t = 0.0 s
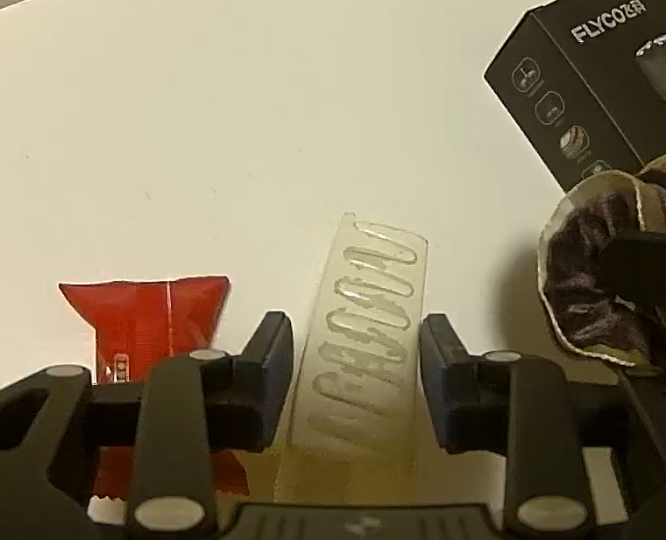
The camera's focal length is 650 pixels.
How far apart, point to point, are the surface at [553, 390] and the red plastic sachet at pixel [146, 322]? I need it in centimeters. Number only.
12.3
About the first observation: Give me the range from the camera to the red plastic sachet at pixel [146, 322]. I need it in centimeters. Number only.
18.0
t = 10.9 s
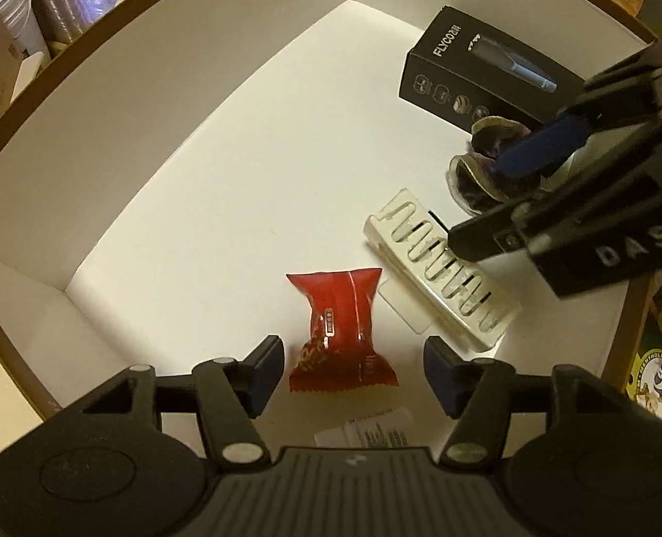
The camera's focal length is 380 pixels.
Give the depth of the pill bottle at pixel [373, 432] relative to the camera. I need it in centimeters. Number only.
17.9
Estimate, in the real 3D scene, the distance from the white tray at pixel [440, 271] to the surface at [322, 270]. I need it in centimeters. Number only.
6.8
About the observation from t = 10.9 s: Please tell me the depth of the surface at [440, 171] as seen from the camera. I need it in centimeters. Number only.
23.5
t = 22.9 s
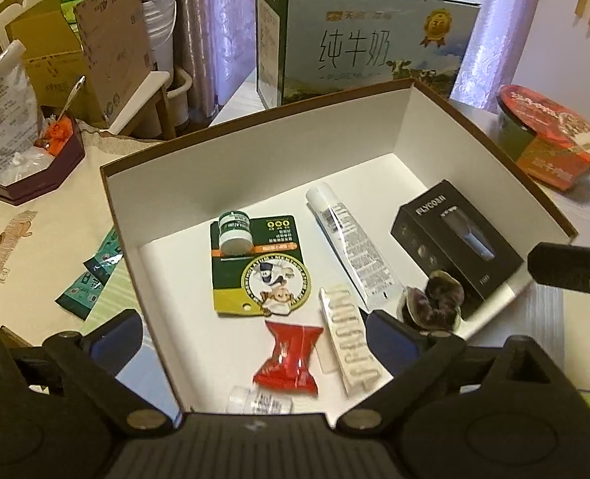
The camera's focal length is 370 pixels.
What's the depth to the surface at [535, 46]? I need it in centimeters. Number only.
98.6
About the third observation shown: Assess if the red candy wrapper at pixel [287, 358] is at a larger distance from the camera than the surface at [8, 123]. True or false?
false
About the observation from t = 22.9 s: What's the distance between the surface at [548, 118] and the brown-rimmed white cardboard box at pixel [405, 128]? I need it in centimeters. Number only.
23.6
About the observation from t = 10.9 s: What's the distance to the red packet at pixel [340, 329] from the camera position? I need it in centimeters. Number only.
18.1
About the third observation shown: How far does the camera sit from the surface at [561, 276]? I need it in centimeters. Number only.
12.8
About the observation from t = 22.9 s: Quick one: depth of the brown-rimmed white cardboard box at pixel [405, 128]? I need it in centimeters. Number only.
42.3
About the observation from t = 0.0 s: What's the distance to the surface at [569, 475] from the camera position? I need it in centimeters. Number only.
7.0
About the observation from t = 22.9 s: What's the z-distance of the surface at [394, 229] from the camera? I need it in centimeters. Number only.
38.0
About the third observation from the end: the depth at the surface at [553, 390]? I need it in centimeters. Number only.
9.1
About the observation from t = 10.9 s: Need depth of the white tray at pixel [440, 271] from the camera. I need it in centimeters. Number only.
17.2
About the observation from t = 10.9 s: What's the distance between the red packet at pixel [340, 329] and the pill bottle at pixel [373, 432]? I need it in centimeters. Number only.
5.6
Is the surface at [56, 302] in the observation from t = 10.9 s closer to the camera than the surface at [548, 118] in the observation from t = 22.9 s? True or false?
true
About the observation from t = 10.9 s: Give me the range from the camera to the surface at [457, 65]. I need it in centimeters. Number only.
20.9
